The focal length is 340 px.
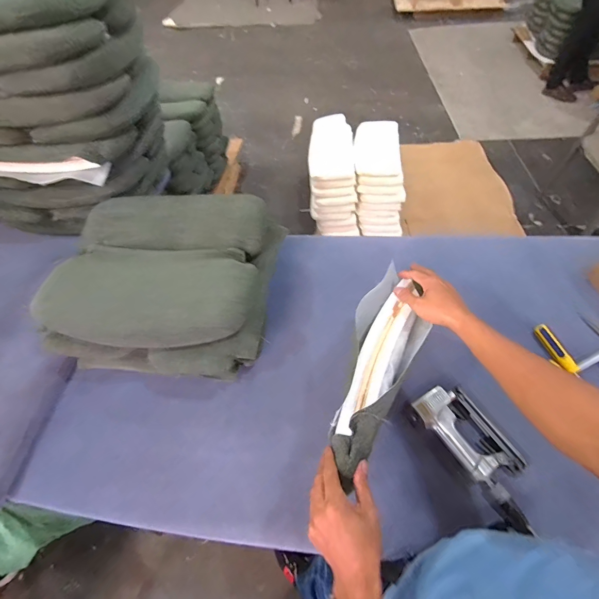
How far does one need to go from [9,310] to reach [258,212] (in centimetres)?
69.0

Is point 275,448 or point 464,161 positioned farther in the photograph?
point 464,161

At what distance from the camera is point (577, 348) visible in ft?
2.452

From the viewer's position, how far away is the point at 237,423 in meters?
0.722

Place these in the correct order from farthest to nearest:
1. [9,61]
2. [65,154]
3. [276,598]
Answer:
[276,598] → [65,154] → [9,61]

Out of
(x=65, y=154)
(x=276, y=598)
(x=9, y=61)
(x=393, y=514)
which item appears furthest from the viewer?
(x=276, y=598)

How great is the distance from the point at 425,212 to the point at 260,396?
62.32 inches

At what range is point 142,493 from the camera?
64.7 centimetres

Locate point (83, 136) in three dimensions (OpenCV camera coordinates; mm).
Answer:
(-517, -390, 821)

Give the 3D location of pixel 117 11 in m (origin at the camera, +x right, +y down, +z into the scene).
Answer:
(-0.446, -0.706, 0.840)

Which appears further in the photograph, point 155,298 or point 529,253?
point 529,253

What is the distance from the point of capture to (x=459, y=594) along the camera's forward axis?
31.6cm

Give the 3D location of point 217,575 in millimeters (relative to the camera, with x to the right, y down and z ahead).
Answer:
(-289, 969, 1205)

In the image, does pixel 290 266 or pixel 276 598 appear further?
pixel 276 598

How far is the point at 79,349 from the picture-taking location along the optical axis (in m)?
0.694

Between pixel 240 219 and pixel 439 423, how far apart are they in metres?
0.611

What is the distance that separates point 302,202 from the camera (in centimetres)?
227.6

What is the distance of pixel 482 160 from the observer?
7.055 feet

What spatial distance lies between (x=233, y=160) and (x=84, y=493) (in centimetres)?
225.0

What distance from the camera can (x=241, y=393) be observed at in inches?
29.35

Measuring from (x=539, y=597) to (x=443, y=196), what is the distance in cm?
199.4

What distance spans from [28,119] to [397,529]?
45.84 inches

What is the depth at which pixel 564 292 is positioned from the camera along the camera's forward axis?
82.2cm
